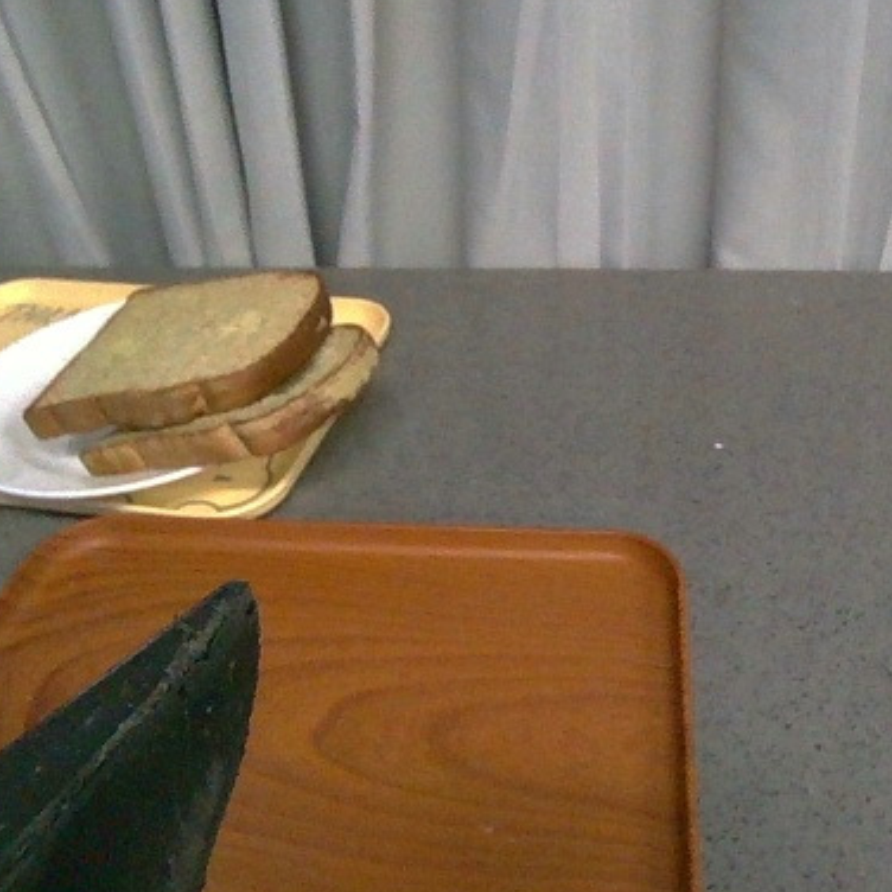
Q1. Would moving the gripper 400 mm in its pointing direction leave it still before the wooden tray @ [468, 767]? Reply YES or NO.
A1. NO

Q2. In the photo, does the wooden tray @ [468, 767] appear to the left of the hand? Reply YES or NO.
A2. YES

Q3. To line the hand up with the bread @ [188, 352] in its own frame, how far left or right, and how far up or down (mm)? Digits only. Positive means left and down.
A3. [+200, +144]

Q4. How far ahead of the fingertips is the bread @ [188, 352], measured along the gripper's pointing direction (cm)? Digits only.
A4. 34.1

